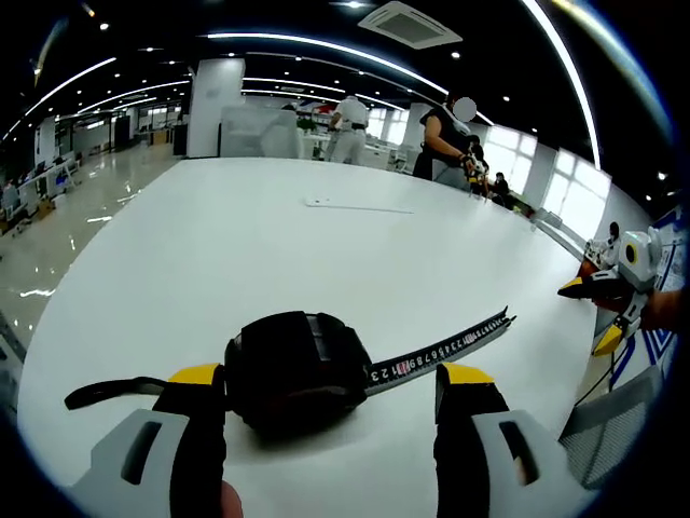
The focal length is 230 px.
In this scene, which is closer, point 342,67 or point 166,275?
point 166,275

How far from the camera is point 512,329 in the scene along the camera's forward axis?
259 mm

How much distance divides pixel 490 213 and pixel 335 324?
119.9 centimetres

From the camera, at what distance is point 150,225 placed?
30.2 centimetres

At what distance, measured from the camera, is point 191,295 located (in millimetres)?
209

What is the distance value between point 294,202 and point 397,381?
420 millimetres

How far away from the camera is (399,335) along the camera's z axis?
0.227m

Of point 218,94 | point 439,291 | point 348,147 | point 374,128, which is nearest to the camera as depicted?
point 439,291

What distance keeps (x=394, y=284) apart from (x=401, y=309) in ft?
0.156

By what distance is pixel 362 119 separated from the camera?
7.252 feet

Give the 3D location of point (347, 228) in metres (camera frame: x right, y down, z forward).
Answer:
(0.013, -0.064, 0.425)

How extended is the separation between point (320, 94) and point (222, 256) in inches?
270.69

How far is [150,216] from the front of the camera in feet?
1.064

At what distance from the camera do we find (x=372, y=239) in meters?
0.408

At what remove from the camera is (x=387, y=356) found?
0.658 ft

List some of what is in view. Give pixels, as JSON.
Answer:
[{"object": "black strap", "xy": [102, 394]}]

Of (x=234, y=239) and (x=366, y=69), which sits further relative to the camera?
(x=366, y=69)

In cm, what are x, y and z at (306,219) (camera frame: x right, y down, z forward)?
(-6.4, -8.0, 42.1)
